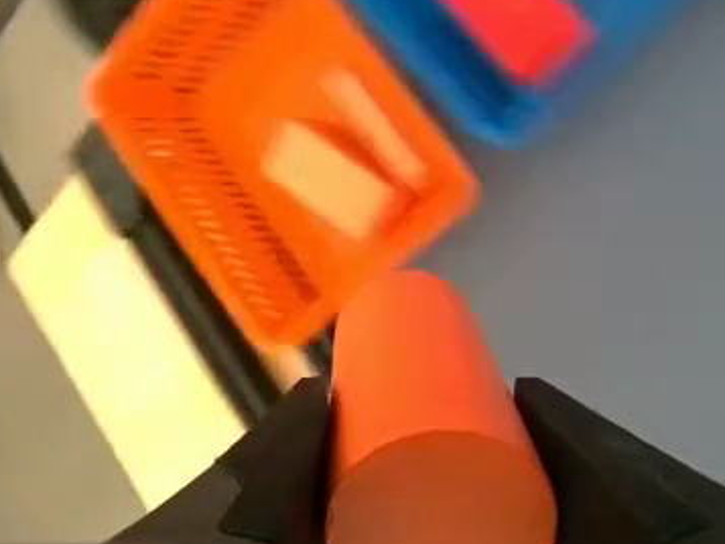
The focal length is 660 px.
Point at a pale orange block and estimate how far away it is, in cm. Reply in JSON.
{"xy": [342, 155], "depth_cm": 28.6}
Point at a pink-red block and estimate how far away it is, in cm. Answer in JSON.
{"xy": [506, 5], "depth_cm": 24.7}
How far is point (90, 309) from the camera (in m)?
0.421
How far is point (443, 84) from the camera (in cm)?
23.7
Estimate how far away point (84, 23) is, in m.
0.331
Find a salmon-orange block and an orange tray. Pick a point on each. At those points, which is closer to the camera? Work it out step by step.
Salmon-orange block: at (423, 471), depth ≈ 8.1 cm
Orange tray: at (256, 187), depth ≈ 33.3 cm
Compare the depths: 8.1 < 33.3
Closer to the camera: salmon-orange block
